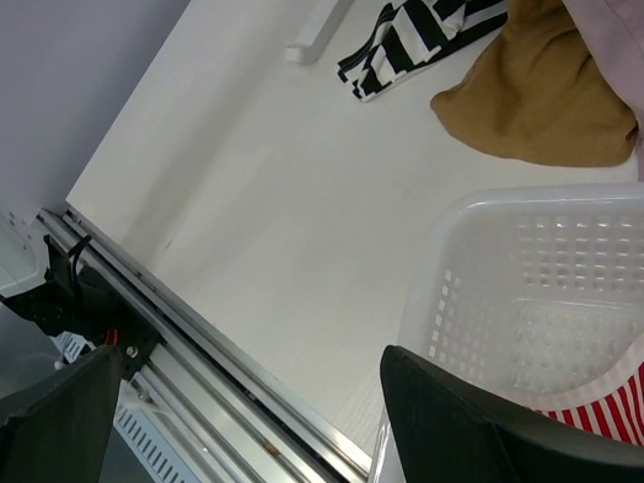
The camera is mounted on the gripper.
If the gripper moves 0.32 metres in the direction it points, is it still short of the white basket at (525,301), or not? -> No
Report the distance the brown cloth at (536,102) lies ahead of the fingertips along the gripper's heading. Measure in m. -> 0.280 metres
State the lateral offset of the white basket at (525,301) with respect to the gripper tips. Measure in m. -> 0.207 metres to the right
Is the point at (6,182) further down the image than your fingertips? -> No
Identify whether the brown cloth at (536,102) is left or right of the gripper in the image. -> Right
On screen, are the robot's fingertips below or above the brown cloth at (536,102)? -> Below
